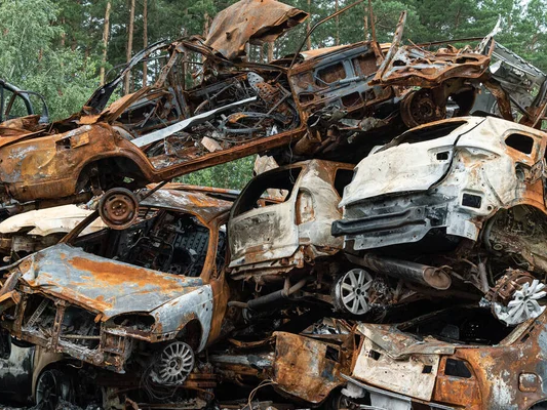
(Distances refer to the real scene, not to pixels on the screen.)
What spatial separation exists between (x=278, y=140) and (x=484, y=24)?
77.0ft

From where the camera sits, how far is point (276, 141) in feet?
29.9

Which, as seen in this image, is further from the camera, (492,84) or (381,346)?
(492,84)

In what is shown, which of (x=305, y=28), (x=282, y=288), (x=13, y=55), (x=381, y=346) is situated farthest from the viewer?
(x=305, y=28)

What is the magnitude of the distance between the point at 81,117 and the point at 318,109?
290 cm

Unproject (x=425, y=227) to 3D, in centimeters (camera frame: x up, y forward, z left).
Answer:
(-19, 651, -134)

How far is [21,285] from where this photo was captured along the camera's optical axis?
801 centimetres

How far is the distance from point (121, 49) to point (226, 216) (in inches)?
1036

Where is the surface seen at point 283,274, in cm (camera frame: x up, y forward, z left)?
(-76, 811, -11)

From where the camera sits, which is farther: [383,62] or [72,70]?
[72,70]

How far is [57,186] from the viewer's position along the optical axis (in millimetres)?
8446

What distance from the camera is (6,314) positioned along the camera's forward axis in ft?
26.8

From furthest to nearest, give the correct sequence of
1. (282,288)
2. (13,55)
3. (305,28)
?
(305,28)
(13,55)
(282,288)

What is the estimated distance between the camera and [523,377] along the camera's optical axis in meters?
5.95

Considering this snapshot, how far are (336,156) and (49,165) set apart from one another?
3446 millimetres

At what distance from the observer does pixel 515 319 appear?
6.04m

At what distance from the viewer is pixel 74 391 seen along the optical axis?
341 inches

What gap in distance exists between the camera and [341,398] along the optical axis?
7.33 meters

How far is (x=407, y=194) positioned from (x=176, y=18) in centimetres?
2642

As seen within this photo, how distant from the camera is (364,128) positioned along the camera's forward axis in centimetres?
859

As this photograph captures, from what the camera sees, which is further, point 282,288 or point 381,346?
point 282,288

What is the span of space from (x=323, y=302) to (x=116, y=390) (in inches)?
98.9

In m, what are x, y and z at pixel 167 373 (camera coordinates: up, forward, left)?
(-1.78, 7.75, 1.11)
